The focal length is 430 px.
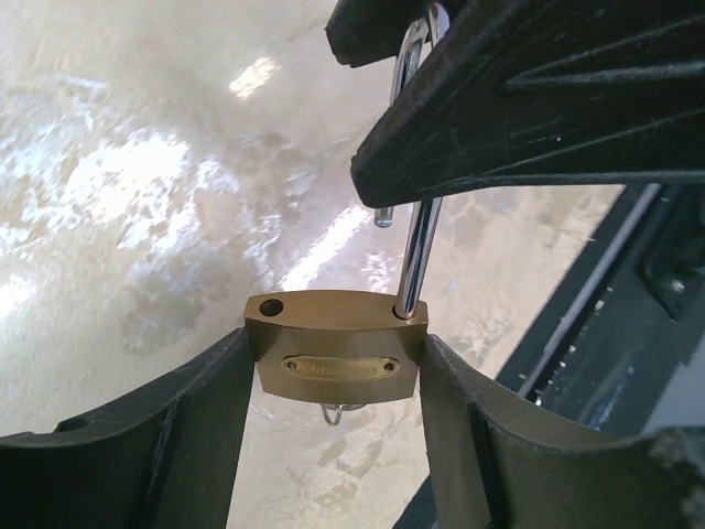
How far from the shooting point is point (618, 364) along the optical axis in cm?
33.4

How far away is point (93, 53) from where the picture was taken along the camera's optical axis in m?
0.182

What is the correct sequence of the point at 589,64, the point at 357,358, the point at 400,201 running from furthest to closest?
1. the point at 357,358
2. the point at 400,201
3. the point at 589,64

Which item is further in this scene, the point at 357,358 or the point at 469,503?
the point at 357,358

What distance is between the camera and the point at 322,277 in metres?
0.232

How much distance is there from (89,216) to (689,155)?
20.7cm

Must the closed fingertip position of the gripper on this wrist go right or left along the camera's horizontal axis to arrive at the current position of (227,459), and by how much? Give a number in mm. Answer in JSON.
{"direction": "left", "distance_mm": 27}

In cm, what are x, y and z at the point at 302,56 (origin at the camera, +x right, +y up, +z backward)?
(-3.0, 10.9, -22.1)

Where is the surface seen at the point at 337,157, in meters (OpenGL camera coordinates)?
(-0.012, 0.060, -0.232)

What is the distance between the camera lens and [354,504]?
248 millimetres

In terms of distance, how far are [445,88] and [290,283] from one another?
166 millimetres

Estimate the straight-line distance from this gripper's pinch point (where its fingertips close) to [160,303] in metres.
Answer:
0.098

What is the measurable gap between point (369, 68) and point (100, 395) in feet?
0.694

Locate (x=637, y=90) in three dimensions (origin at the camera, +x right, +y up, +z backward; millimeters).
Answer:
(47, 30, -72)

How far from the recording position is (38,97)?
0.175 meters

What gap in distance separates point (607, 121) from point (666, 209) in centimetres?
34.7

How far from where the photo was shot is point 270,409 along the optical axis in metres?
0.224

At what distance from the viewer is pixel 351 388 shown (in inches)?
5.63

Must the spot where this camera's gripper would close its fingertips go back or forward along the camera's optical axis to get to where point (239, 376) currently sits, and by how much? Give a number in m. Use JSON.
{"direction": "back", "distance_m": 0.025}

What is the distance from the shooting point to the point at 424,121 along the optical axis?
0.077 m

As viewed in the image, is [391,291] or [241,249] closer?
[241,249]

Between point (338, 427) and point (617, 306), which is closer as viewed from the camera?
point (338, 427)

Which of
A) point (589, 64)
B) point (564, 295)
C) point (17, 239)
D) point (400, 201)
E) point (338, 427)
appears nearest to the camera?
point (589, 64)

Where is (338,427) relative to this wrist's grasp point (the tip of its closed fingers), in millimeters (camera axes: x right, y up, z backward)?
(-4, -65, -92)

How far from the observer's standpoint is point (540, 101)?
74mm

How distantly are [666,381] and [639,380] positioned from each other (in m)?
0.038

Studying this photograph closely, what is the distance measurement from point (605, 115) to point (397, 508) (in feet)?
0.835
